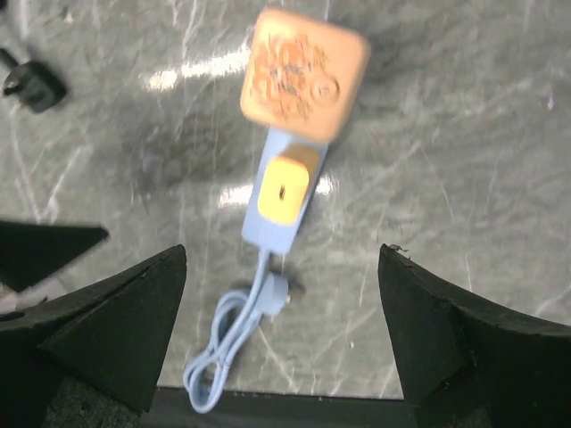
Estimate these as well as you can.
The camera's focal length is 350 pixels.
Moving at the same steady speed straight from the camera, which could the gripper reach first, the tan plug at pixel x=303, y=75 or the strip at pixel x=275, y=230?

The tan plug

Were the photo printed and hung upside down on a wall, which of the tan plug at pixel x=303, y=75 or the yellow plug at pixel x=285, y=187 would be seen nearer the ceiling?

The yellow plug

